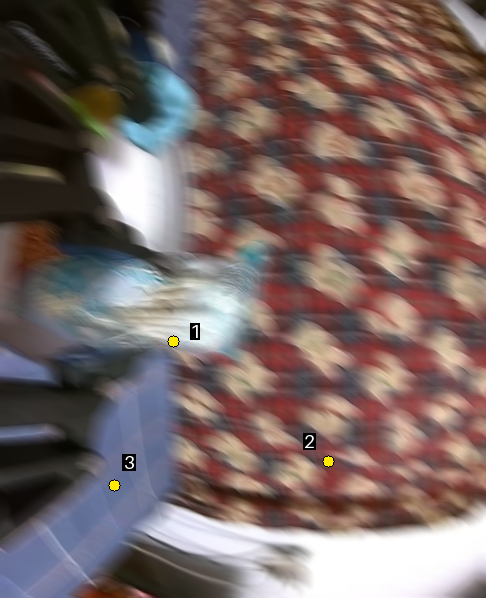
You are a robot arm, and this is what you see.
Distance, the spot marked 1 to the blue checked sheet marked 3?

Approximately 29.6 cm

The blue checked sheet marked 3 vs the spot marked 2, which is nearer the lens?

The blue checked sheet marked 3

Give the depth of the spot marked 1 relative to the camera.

Approximately 10.5 cm

